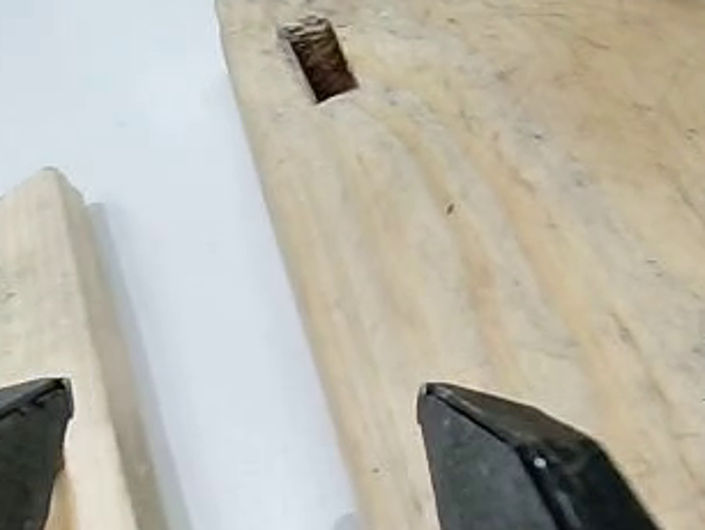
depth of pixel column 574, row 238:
16 cm
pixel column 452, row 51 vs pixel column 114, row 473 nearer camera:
pixel column 114, row 473
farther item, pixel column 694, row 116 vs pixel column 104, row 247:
pixel column 104, row 247
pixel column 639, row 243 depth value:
15 cm
